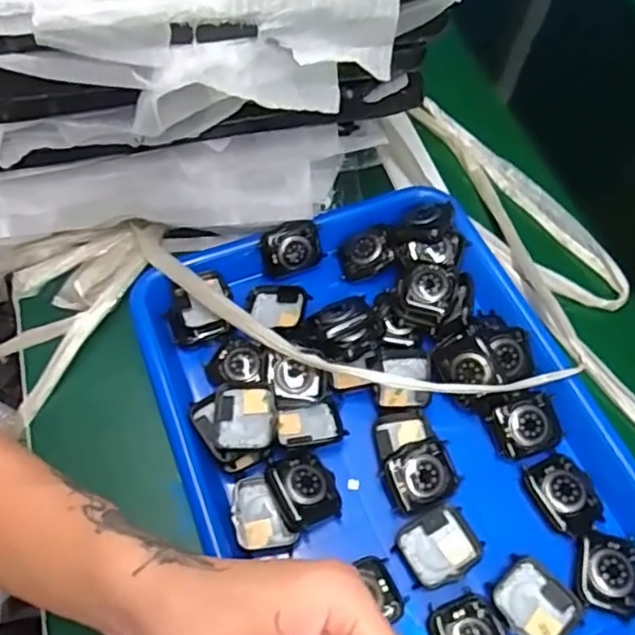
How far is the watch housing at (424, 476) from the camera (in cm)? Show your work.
Edges: (385, 491), (449, 459)
Physical span ≈ 4.3 cm
Span in the image = sqrt((449 - 385)^2 + (491 - 459)^2) = 72 px
Focal length ≈ 630 px
Distance = focal length * physical span / span in the image = 630 * 4.3 / 72 = 37.6 cm
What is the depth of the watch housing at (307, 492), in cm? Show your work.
Edges: (288, 454), (320, 523)
Physical span ≈ 4.5 cm
Span in the image = sqrt((320 - 288)^2 + (523 - 454)^2) = 76 px
Distance = focal length * physical span / span in the image = 630 * 4.5 / 76 = 37.3 cm
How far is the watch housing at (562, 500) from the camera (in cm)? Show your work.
Edges: (544, 460), (586, 533)
Physical span ≈ 5.1 cm
Span in the image = sqrt((586 - 544)^2 + (533 - 460)^2) = 84 px
Distance = focal length * physical span / span in the image = 630 * 5.1 / 84 = 38.2 cm
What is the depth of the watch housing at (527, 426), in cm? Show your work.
Edges: (490, 437), (555, 413)
Physical span ≈ 4.4 cm
Span in the image = sqrt((555 - 490)^2 + (437 - 413)^2) = 69 px
Distance = focal length * physical span / span in the image = 630 * 4.4 / 69 = 40.2 cm
